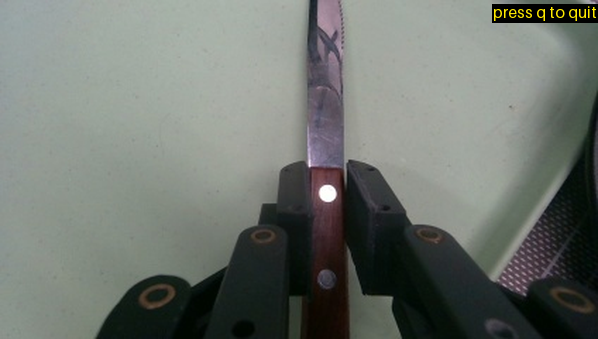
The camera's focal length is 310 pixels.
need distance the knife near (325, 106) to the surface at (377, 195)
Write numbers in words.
Four centimetres
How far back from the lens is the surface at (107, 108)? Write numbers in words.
Thirteen centimetres
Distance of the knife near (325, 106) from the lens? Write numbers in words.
Ten centimetres
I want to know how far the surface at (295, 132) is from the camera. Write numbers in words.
Thirteen centimetres
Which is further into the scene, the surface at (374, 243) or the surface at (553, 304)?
The surface at (374, 243)
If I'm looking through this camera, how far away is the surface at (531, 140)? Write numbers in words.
Twelve centimetres
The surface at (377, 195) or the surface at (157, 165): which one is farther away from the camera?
The surface at (157, 165)
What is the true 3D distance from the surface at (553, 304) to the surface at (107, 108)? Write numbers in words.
Sixteen centimetres
